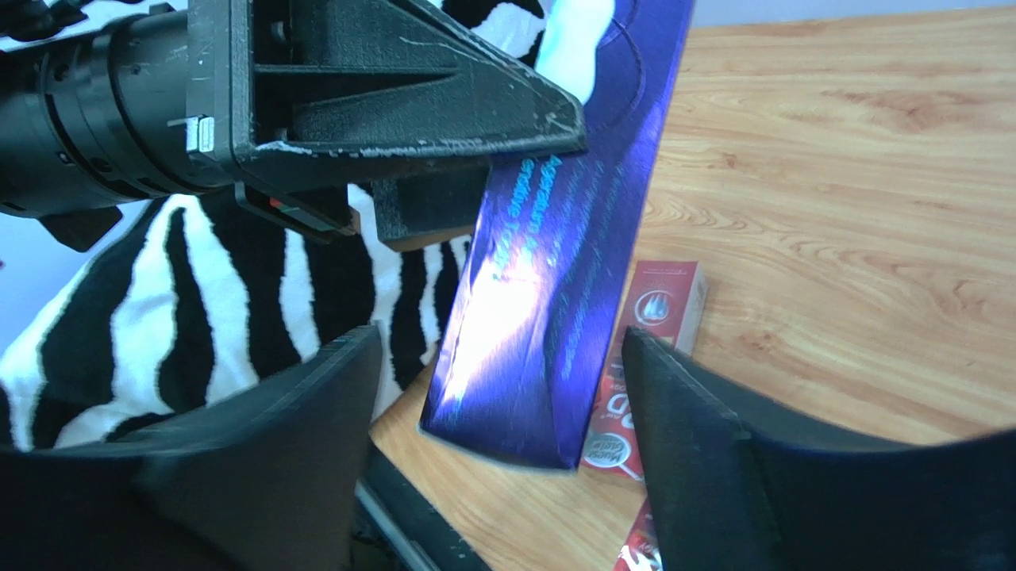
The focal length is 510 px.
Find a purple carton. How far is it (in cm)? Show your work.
Position in the image: (534, 310)
Endpoints: (482, 202), (634, 240)
Size in the image = sqrt((634 - 482)^2 + (240 - 202)^2) = 157 px
True size: about 3.8 cm
Depth = focal length * true size / size in the image = 510 * 3.8 / 157 = 12.3 cm
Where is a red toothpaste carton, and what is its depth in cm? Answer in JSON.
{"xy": [664, 300], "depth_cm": 43.7}
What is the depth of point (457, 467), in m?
0.486
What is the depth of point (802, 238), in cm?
45.2
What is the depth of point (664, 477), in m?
0.111
